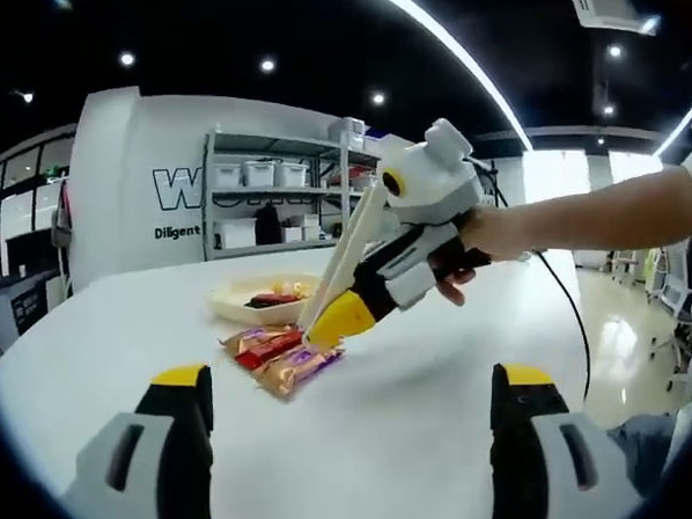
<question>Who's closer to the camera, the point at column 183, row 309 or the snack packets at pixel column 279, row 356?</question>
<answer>The snack packets at pixel column 279, row 356.</answer>
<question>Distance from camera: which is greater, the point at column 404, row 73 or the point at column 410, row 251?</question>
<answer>The point at column 404, row 73.</answer>
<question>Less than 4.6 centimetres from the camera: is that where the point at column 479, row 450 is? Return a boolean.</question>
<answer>False</answer>
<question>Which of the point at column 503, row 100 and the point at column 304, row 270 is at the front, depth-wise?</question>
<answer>The point at column 304, row 270.</answer>
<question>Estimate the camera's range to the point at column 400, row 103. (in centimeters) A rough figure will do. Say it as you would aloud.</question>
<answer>Three hundred thirty-nine centimetres.</answer>
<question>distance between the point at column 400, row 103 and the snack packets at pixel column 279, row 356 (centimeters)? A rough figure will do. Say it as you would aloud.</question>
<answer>Four hundred twenty-seven centimetres.</answer>
